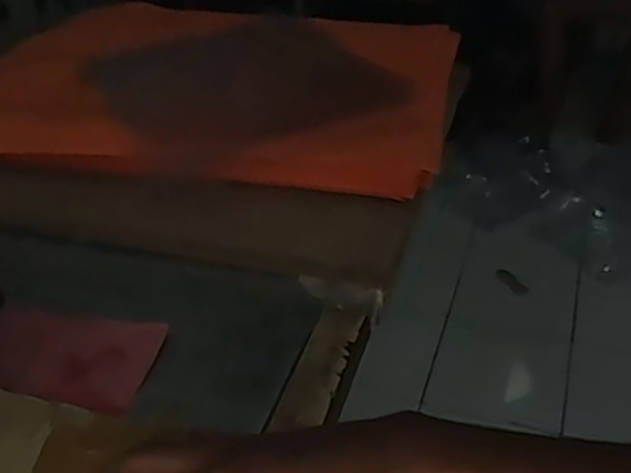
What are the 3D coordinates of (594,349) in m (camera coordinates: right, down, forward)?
(0.669, 0.272, 1.784)

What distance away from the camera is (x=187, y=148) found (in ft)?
2.407

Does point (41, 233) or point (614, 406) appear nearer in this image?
point (41, 233)

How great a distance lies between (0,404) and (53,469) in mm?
81

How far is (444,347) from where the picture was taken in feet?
5.676

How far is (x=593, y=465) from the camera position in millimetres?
423

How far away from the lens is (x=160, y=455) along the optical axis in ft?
1.268

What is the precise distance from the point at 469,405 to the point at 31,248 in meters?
1.222

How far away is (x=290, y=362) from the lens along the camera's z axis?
53.2 cm

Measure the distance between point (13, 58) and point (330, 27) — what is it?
377 millimetres

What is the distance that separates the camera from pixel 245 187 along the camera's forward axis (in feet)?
2.290

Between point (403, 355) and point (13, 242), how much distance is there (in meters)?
1.166

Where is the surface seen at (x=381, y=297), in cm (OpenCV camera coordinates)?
(5.2, 4.8, 58.5)

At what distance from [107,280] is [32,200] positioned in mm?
149

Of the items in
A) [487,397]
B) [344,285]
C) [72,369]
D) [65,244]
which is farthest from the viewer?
[487,397]

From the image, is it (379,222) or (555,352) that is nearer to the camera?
(379,222)

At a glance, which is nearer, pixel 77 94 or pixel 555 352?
pixel 77 94

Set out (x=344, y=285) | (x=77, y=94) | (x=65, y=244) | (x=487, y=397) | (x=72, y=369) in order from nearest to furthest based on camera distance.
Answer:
(x=72, y=369), (x=344, y=285), (x=65, y=244), (x=77, y=94), (x=487, y=397)

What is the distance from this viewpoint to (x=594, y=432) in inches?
67.58

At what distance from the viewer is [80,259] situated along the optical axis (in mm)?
622

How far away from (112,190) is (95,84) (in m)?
0.170

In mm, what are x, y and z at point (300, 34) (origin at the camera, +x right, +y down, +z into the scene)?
(-18, -240, 898)

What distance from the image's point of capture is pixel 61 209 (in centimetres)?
68.1
